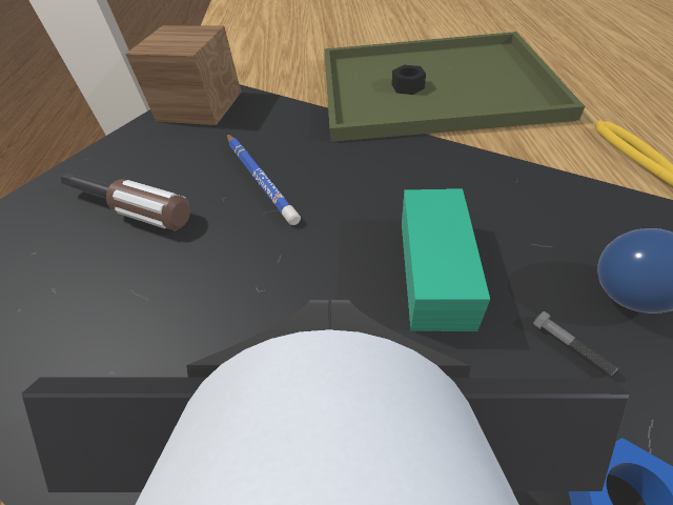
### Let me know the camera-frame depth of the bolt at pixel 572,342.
It's roughly 181 mm from the lens.

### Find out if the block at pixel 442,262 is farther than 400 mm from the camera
No

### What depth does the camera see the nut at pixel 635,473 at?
It's about 142 mm away.

